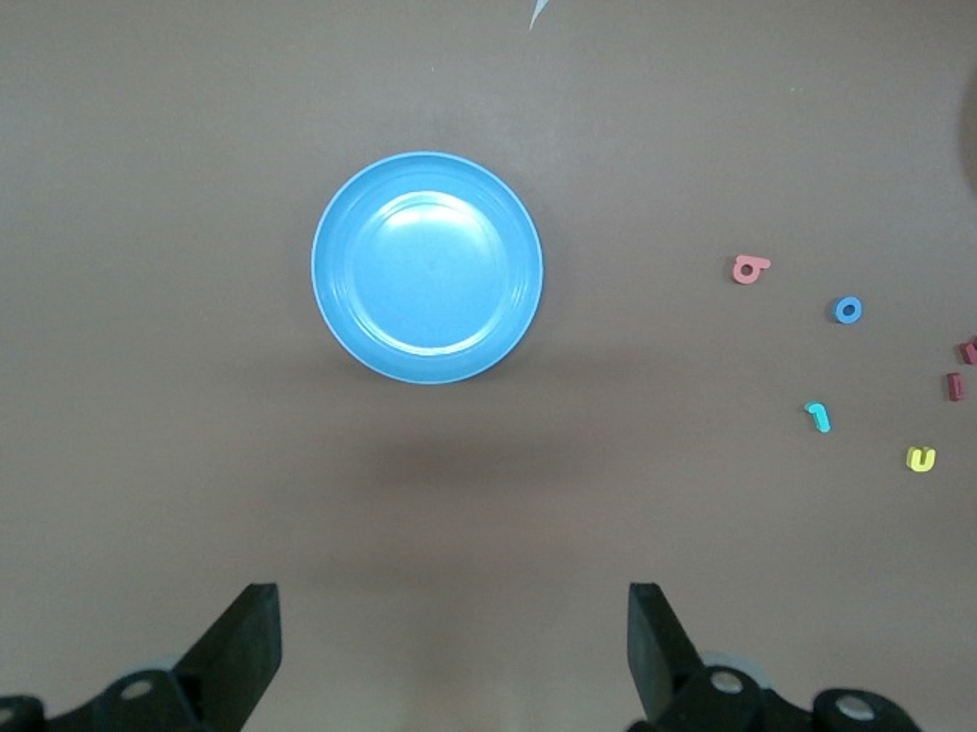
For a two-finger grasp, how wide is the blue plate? 0.197 metres
